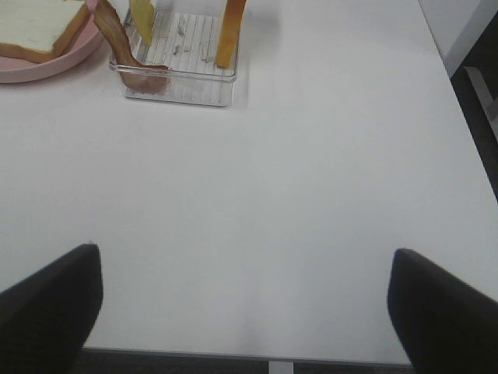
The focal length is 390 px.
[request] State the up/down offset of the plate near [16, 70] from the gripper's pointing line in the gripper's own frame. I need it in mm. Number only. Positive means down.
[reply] -26
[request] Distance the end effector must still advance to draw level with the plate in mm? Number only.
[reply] 325
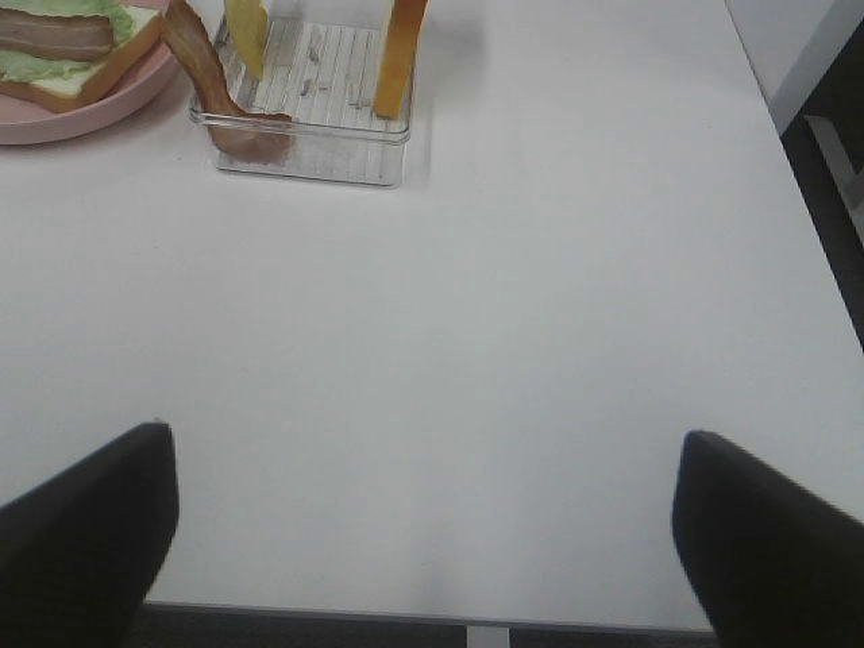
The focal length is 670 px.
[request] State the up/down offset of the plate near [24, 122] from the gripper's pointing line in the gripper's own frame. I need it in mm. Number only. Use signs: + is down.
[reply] -26
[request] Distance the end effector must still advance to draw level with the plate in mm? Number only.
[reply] 324
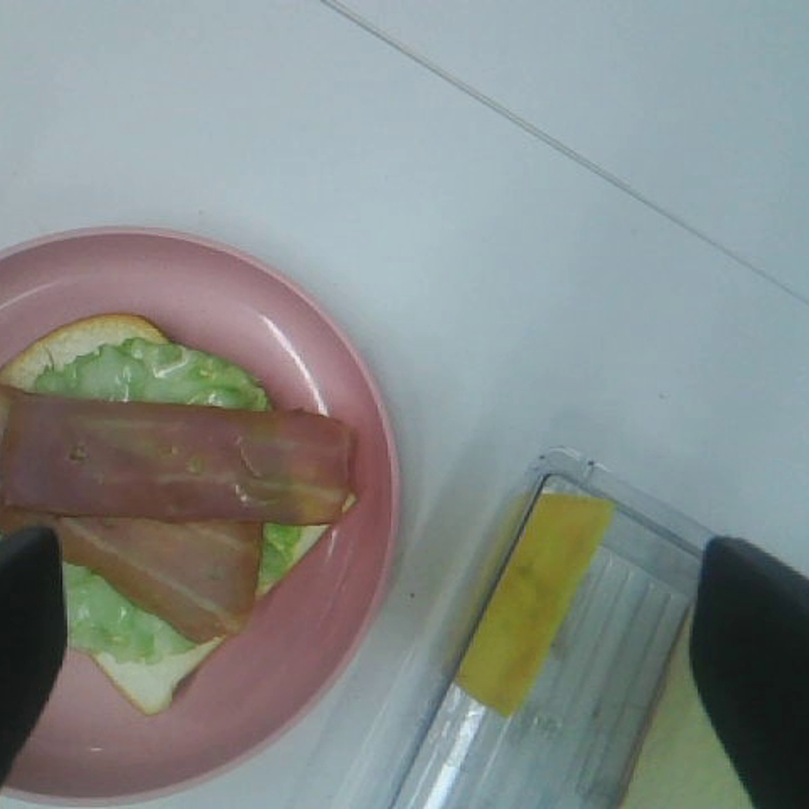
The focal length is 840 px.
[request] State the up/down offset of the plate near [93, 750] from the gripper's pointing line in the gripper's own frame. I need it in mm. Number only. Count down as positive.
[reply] +165
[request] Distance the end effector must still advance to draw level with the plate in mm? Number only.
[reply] 139
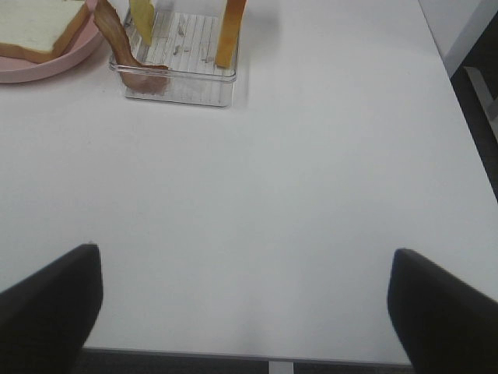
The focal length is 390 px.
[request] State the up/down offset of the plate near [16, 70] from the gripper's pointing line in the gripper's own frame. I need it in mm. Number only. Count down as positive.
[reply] -26
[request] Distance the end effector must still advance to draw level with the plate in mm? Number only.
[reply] 324
